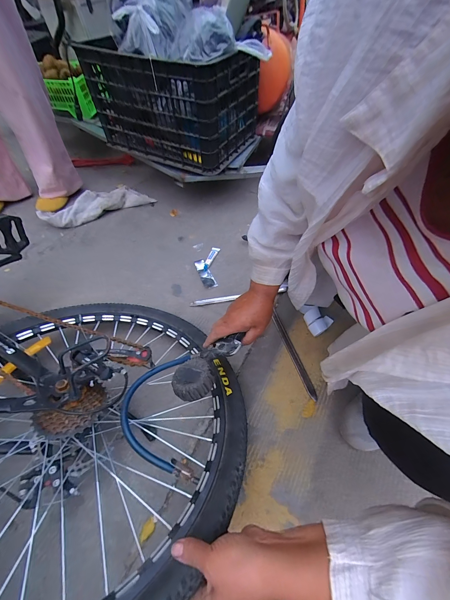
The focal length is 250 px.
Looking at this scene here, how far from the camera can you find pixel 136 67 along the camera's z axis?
65.3 centimetres

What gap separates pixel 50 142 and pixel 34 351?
0.774m

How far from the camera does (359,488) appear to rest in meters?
0.452

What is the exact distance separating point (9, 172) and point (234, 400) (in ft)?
3.763

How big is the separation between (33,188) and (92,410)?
104.9cm

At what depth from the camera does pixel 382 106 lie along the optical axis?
169 mm

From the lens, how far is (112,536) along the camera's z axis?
42.6cm

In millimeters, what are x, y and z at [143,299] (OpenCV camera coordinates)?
(-236, -2, 730)

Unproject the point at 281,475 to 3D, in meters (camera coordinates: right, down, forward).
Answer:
(0.106, 0.328, 0.470)

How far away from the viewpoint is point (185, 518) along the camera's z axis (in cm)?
33.1

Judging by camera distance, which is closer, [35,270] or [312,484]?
[312,484]

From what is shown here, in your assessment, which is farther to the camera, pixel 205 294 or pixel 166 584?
pixel 205 294

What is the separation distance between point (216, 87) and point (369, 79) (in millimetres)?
646

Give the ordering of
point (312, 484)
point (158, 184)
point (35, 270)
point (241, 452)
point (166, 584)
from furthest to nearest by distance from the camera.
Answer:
point (158, 184) → point (35, 270) → point (312, 484) → point (241, 452) → point (166, 584)

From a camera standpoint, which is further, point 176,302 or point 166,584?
point 176,302

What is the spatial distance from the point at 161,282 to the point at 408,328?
0.648m

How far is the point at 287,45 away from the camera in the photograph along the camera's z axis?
967mm

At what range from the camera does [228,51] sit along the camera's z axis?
0.645 metres

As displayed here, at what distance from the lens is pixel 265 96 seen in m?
1.039

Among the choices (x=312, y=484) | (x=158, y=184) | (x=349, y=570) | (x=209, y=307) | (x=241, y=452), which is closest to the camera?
(x=349, y=570)

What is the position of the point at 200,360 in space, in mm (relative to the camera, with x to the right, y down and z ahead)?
(-43, 104, 430)

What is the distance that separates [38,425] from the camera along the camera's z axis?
0.382m

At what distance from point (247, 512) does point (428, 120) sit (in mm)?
569
